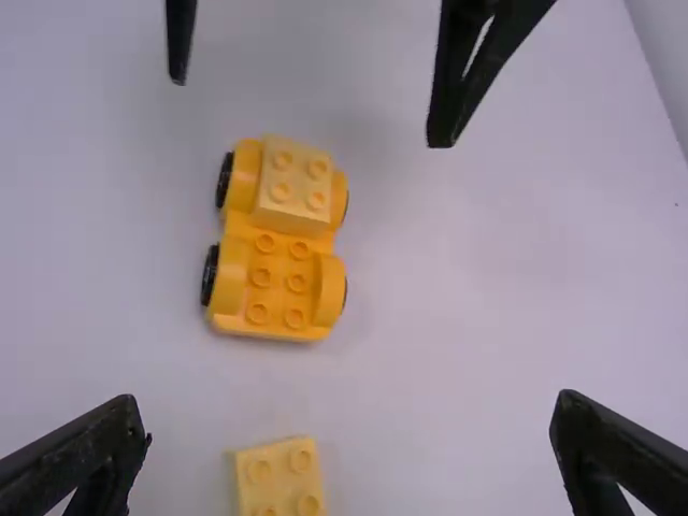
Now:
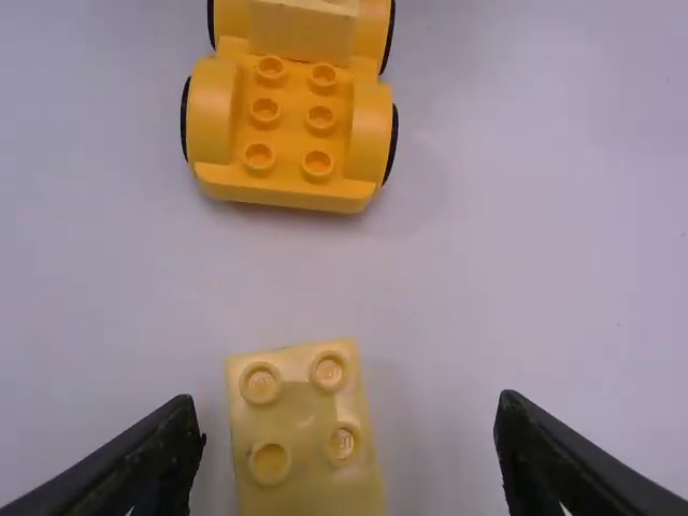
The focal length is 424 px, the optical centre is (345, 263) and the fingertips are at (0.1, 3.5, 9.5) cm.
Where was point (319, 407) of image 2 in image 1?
[295, 484]
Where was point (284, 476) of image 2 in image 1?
out of view
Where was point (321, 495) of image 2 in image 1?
out of view
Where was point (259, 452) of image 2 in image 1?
[261, 514]
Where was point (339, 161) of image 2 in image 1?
[308, 314]
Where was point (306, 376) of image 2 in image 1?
[287, 465]
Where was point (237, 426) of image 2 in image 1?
[245, 498]
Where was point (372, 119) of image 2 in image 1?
[332, 289]
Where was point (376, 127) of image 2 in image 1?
[334, 294]
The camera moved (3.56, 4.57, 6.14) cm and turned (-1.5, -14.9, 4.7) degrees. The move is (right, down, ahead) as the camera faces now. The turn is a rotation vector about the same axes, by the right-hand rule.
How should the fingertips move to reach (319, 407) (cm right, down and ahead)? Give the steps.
Same point in image 1: (295, 484)
Lens distortion: small
Corrected for the turn = (295, 484) rotated by (1.5, 14.9, -4.7) degrees = (424, 471)
Shift in x = 424 - 319 = 105 px
Pixels from centre = 424 - 345 = 79 px
Depth = (focal length * move right - pixels from centre * move ahead) / shift = (424 * 3.56 - 79 * 6.14) / 105 = (1509.44 - 485.06) / 105 = 1024.38 / 105 = 9.8 cm
Right of the camera = (x - centre x) * depth / focal length = (319 - 345) * 9.8 / 424 = -0.6 cm
Down from the camera = (y - centre y) * depth / focal length = (407 - 263) * 9.8 / 424 = 3.3 cm
Offset = (right, down, depth) - fingertips = (-0.6, 3.3, 9.8) - (0.1, 3.5, 9.5) = (-0.7, -0.2, 0.3) cm
If I closed now, would that point be between the fingertips? yes
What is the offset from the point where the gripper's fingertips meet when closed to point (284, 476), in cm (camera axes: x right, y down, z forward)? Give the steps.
Same point in image 1: out of view, so can't triangulate
Estimated depth ~ 9.0 cm
Right of the camera = (x - centre x) * depth / focal length = (284 - 345) * 9.0 / 424 = -1.3 cm
Down from the camera = (y - centre y) * depth / focal length = (476 - 263) * 9.0 / 424 = 4.5 cm
Offset = (right, down, depth) - fingertips = (-1.3, 4.5, 9.0) - (0.1, 3.5, 9.5) = (-1.4, 1.0, -0.5) cm
If I closed now, would that point be between the fingertips? yes
